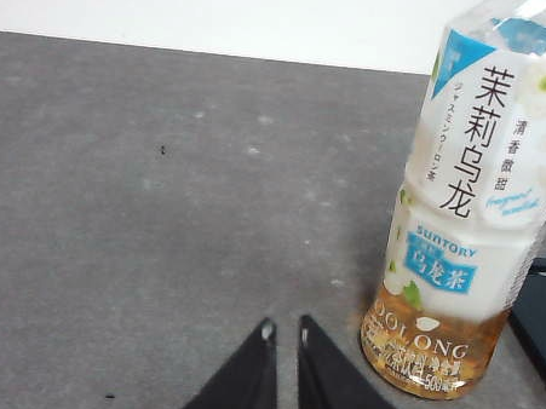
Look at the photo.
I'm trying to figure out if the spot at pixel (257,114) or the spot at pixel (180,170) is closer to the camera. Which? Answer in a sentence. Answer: Of the spot at pixel (257,114) and the spot at pixel (180,170), the one in front from the camera's view is the spot at pixel (180,170).
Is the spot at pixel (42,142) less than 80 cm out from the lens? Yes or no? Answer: yes
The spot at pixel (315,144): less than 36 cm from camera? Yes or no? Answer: no
